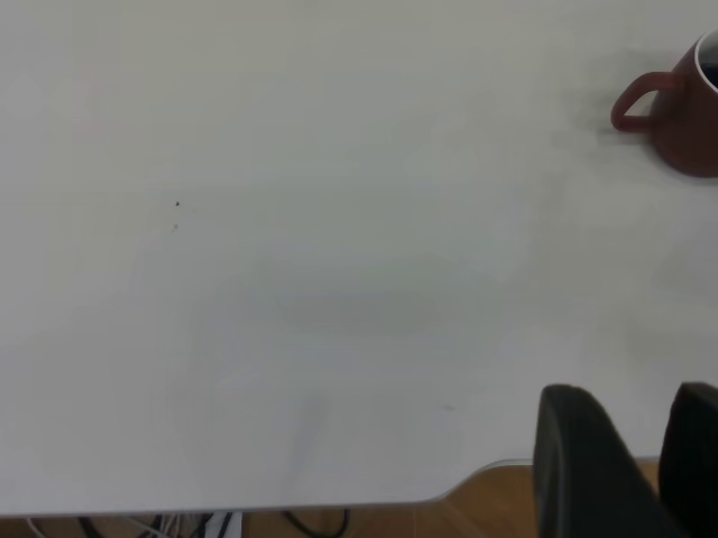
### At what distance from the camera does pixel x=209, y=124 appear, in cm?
56.7 centimetres

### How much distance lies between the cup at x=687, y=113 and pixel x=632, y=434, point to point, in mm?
236 millimetres

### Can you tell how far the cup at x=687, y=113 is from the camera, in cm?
50.6 centimetres

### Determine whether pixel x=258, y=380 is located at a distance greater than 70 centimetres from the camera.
no

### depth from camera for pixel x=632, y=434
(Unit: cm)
46.1 centimetres

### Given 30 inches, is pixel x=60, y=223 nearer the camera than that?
yes

